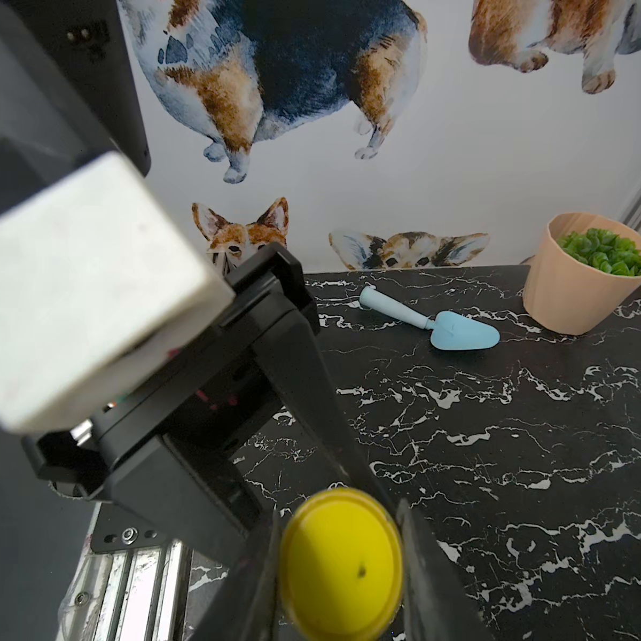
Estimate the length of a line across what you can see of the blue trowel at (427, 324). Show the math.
Actual size ≈ 19.0 cm
Opposite edges: (360, 304), (494, 345)
Size in the image = √((494 - 360)² + (345 - 304)²) = 140 px
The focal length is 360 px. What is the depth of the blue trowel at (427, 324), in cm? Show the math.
Depth = focal length · actual size / size in the image = 360 · 19.0 / 140 = 48.9 cm
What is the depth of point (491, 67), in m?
0.450
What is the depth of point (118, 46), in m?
0.104
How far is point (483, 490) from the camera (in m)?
0.378
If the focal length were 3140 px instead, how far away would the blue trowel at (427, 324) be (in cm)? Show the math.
Depth = focal length · actual size / size in the image = 3140 · 19.0 / 140 = 426.1 cm
